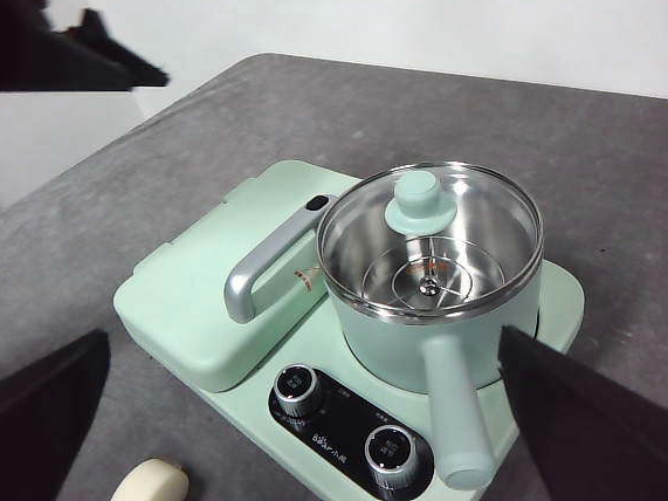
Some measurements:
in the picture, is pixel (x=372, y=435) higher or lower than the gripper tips Lower.
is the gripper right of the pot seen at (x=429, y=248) No.
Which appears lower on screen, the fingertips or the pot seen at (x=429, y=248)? The fingertips.
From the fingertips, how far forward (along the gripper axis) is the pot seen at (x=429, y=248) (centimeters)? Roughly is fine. 26 centimeters.
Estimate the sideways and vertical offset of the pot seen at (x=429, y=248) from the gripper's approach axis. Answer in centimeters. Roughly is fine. 9 centimeters to the right, 9 centimeters down.
